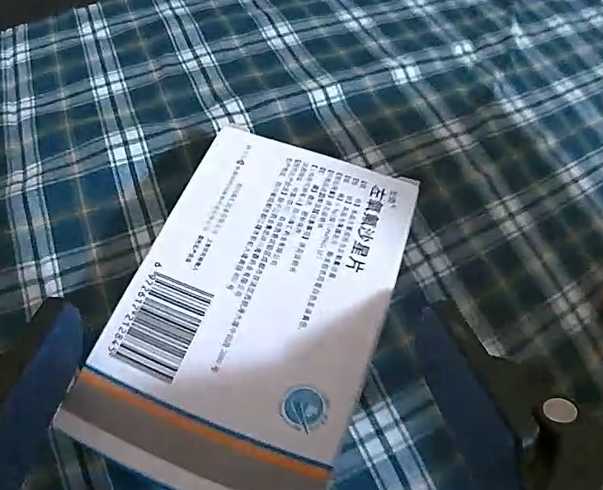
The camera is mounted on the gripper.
What's the camera-distance offset of the point at 5,31 beyond the point at 571,238 in millimeters?
Answer: Measured from the camera, the point at 5,31 sits behind the point at 571,238 by 32 millimeters.
I'm trying to figure out if the point at 500,32 or the point at 51,473 is closer to the camera. Which?
Answer: Of the point at 500,32 and the point at 51,473, the lower depth value goes to the point at 51,473.
how far between the point at 571,238 and the point at 500,32
Report lengths in millimeters.
Answer: A string stretched from the point at 571,238 to the point at 500,32 would measure 116 millimeters.
Which sits closer to the camera, the point at 196,307 or the point at 600,485, in this frame?
Answer: The nearer to the camera, of the point at 196,307 and the point at 600,485, is the point at 600,485.
what depth is the point at 390,275 at
Report lengths in millimeters.
Answer: The depth of the point at 390,275 is 131 millimeters.
